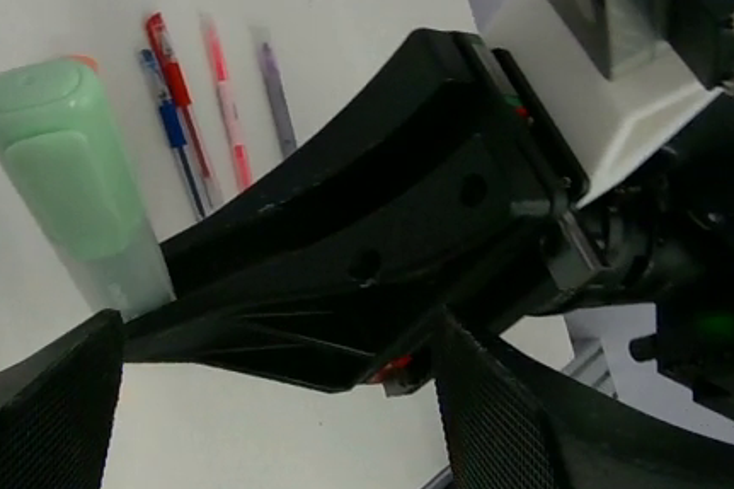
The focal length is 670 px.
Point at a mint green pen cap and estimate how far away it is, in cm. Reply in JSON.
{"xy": [45, 123], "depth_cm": 11.8}
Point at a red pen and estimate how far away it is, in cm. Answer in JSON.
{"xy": [155, 26], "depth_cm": 44.9}
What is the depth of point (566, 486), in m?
0.077
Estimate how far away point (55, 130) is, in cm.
11.9
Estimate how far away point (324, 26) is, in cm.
58.4
